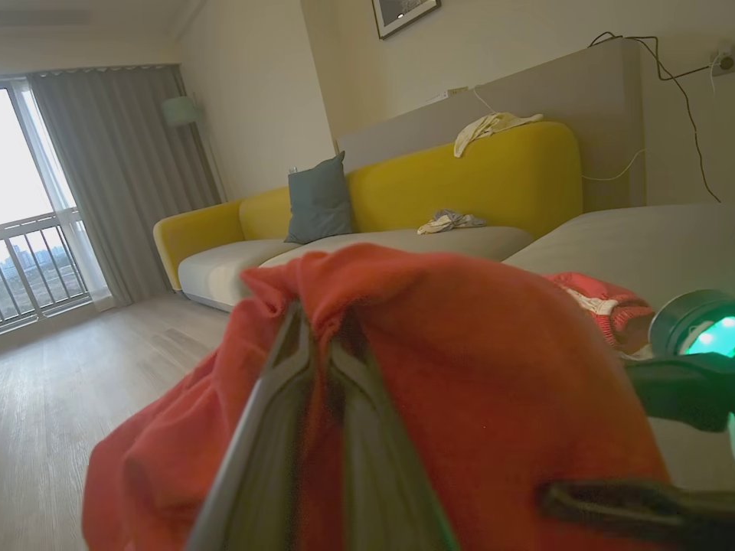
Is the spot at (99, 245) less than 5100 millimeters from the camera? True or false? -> true
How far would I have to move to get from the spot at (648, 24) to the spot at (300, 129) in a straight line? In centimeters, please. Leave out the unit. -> 192.5
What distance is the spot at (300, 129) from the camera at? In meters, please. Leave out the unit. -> 2.586
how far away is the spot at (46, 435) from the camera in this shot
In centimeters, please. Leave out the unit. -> 129.5
